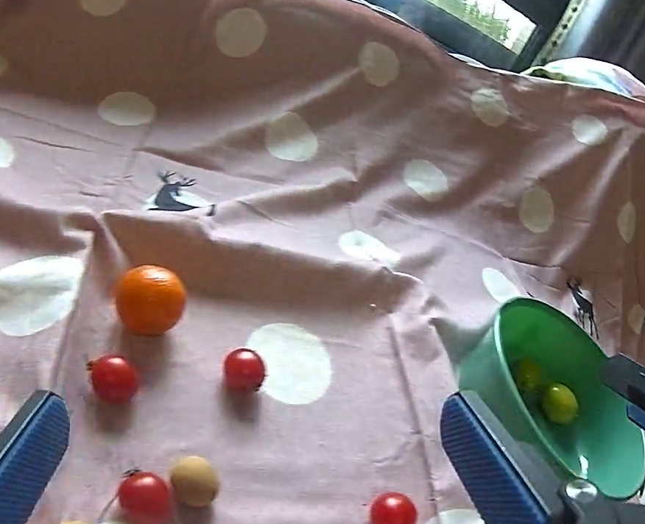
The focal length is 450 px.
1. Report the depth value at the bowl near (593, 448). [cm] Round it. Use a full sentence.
In this image, the depth of the bowl near (593, 448) is roughly 36 centimeters.
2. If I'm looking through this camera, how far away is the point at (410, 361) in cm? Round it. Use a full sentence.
The point at (410, 361) appears at a camera distance of 35 centimeters.
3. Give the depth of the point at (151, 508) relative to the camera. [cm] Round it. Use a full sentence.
In this image, the depth of the point at (151, 508) is roughly 19 centimeters.
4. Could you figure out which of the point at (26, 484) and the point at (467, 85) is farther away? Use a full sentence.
Of the two, the point at (26, 484) and the point at (467, 85), the farther is the point at (467, 85).
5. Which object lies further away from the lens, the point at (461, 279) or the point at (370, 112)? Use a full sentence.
Between the point at (461, 279) and the point at (370, 112), the more distant from the lens is the point at (370, 112).
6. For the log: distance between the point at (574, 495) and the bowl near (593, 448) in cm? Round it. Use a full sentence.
The bowl near (593, 448) lies at a distance from the point at (574, 495) of about 40 centimeters.
